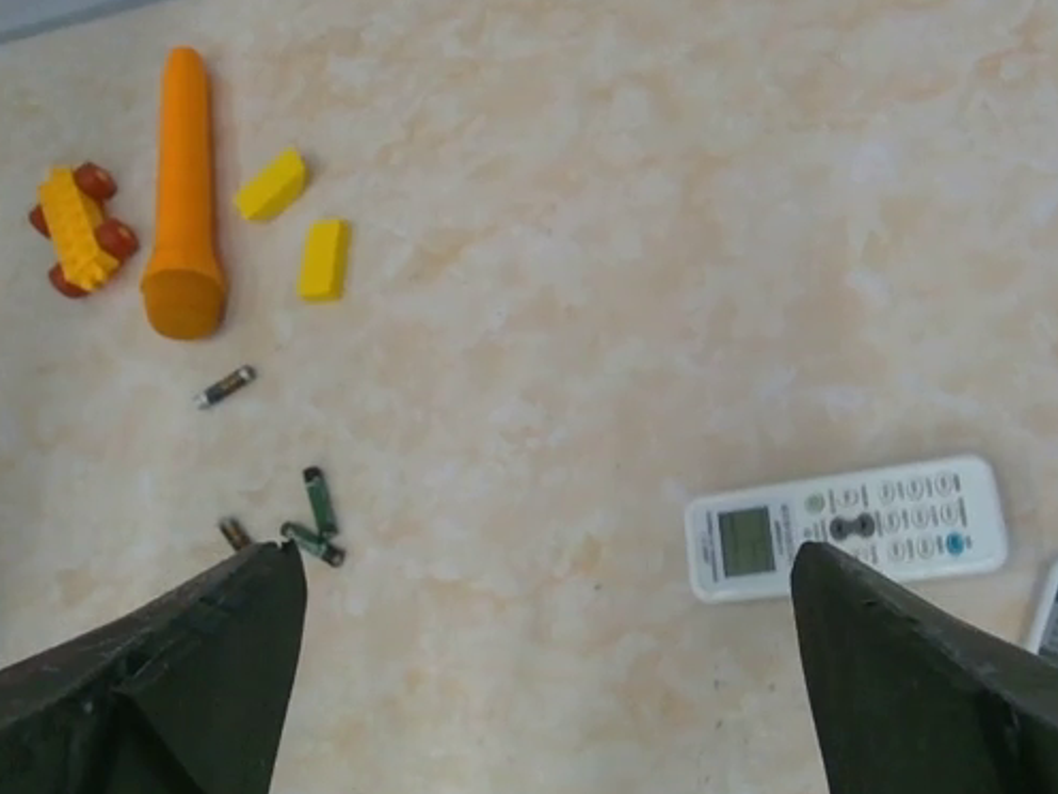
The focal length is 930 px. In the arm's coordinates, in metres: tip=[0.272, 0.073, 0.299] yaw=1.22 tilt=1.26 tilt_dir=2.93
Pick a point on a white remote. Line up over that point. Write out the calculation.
White remote: at (914, 519)
Spot straight below the gripper: (809, 695)
Offset right in the picture ≈ 0.052 m
Offset up in the picture ≈ 0.066 m
Picture right, in the arm's axes = (cos(yaw), sin(yaw)) = (cos(1.22), sin(1.22)) = (0.344, 0.939)
Picture up, in the arm's axes = (-sin(yaw), cos(yaw)) = (-0.939, 0.344)
Move = offset right × picture right + offset up × picture up = 0.052 × (0.344, 0.939) + 0.066 × (-0.939, 0.344) = (-0.044, 0.072) m
Target = tip + move = (0.272, 0.073) + (-0.044, 0.072) = (0.228, 0.145) m
Distance to move = √((-0.044)² + 0.072²) = 0.084 m
Lined up already (within 0.02 m)? 0.084 ≥ 0.02, so no
